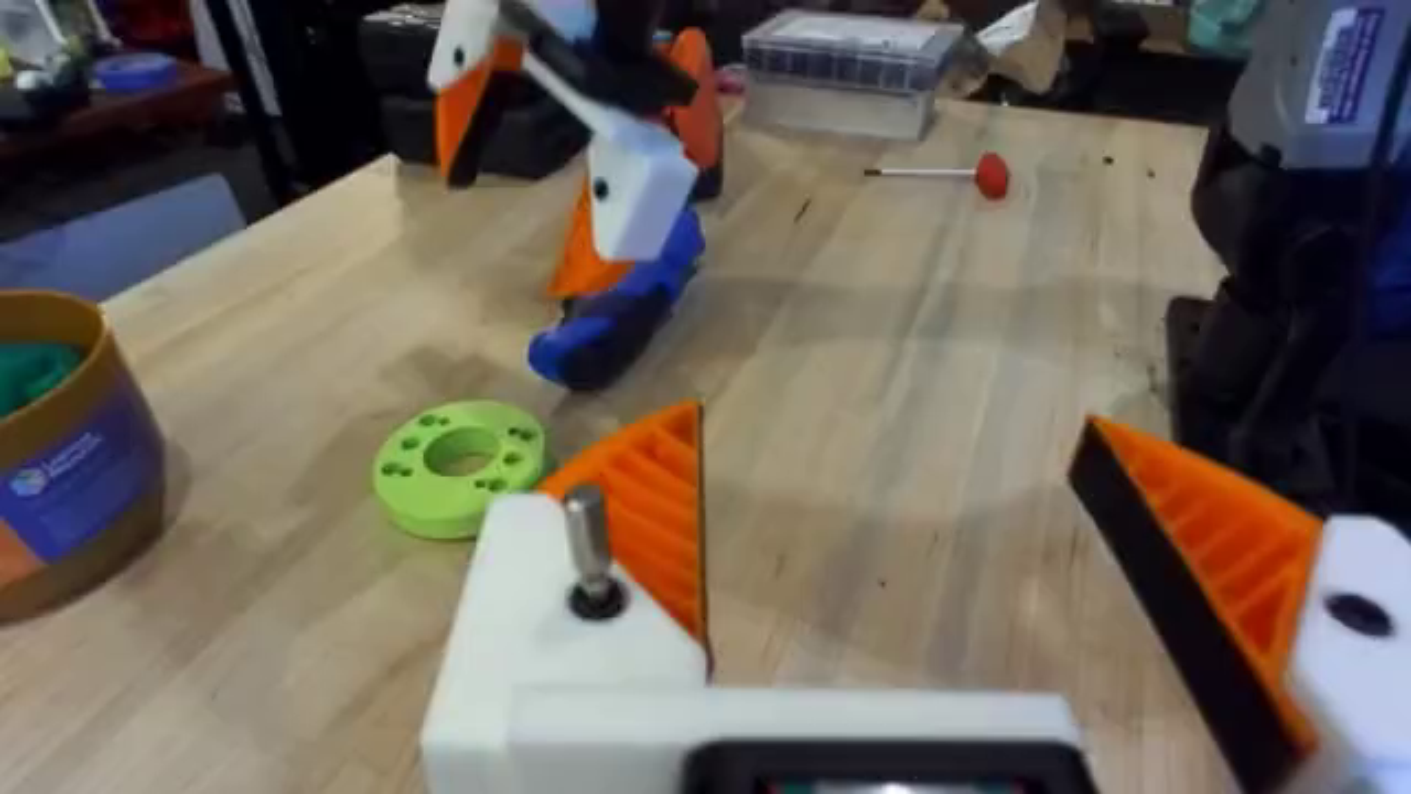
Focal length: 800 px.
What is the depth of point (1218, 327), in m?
0.42
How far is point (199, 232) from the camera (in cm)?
137.1
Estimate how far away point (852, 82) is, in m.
0.78
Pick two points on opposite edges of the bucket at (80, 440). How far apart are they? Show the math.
True size ≈ 13.6 cm
Opposite edges: (82, 301), (82, 592)
Apparent size = 592 − 301 = 291 px
